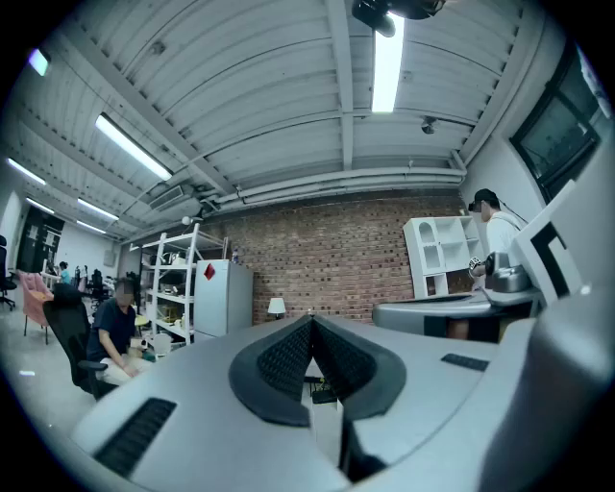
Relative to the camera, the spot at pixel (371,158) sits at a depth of 6 feet.
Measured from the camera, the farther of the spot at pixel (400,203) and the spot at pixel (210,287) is the spot at pixel (400,203).
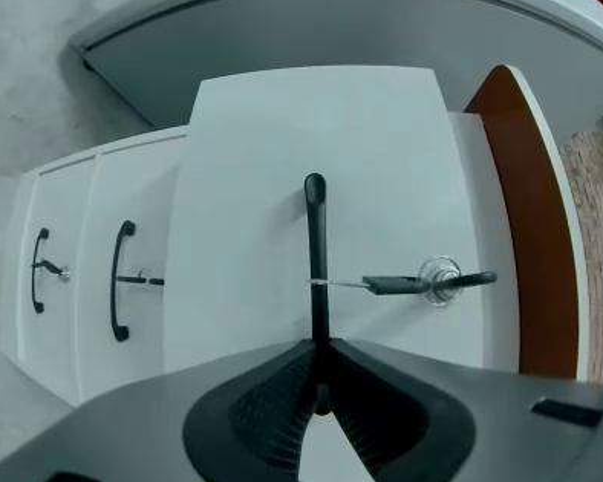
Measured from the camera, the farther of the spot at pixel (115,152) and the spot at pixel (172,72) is the spot at pixel (172,72).
